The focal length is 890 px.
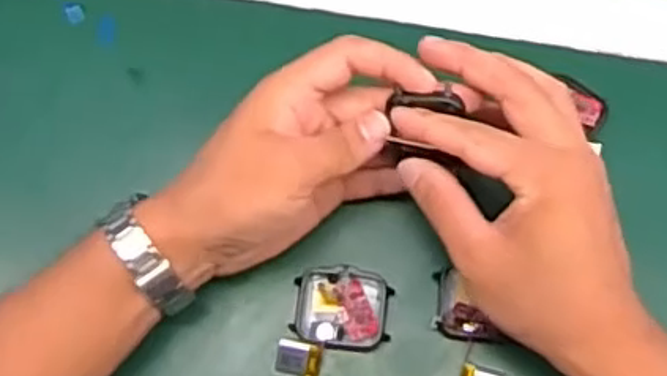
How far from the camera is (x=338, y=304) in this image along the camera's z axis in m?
0.439

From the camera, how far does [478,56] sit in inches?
15.74

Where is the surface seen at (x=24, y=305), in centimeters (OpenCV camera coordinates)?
(-13.4, 5.1, 39.5)

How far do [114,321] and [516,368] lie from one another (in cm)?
19.4

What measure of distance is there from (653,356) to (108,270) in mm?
235

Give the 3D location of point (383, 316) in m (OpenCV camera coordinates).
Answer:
(0.025, 0.063, 0.440)

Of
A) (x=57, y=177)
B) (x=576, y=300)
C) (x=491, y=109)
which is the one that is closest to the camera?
(x=576, y=300)

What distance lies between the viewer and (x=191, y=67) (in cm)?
49.1

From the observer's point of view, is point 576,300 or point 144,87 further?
point 144,87

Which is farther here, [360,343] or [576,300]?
[360,343]

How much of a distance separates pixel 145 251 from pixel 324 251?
0.303ft

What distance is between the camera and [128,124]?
0.486 meters

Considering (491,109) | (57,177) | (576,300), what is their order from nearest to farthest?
1. (576,300)
2. (491,109)
3. (57,177)

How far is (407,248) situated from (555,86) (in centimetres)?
11.1

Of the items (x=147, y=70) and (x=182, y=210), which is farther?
(x=147, y=70)

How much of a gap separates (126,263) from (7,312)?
5.6 centimetres

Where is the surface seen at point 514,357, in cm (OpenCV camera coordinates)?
(9.0, 8.4, 44.1)

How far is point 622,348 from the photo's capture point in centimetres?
36.5

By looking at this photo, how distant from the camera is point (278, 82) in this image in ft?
1.319

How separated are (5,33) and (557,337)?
327 millimetres

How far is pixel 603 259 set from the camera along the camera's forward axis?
36.9 centimetres

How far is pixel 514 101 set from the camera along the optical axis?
0.393 meters

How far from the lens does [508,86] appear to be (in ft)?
1.297
